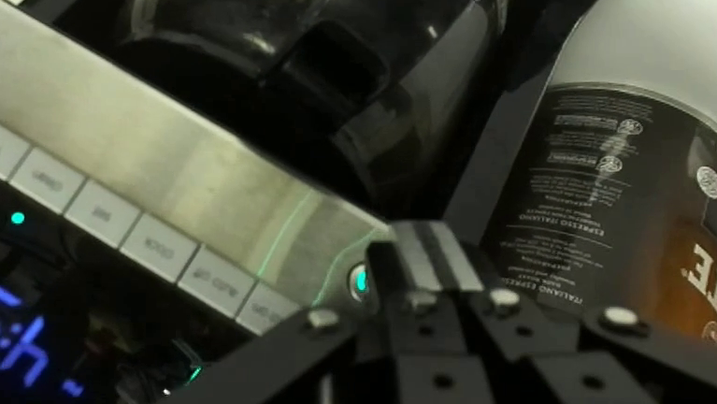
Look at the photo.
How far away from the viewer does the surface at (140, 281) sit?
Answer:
16.0 cm
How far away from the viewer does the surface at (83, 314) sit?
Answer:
15.6 cm
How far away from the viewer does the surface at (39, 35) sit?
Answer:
18.4 cm
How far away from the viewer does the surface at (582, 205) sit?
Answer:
35.2 cm
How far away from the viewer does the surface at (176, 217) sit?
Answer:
16.9 cm
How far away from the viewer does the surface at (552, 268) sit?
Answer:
33.4 cm
